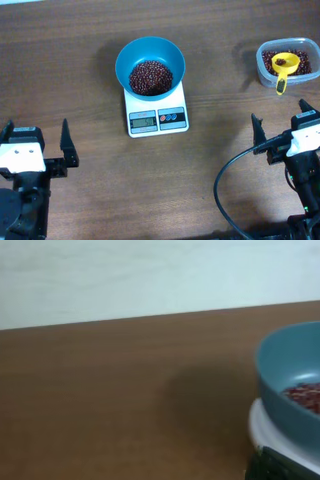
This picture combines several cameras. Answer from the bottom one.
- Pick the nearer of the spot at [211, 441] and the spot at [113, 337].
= spot at [211, 441]
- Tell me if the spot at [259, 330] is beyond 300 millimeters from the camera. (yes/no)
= Yes.
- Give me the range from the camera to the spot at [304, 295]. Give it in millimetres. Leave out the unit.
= 672
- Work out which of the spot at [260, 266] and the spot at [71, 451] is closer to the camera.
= spot at [71, 451]
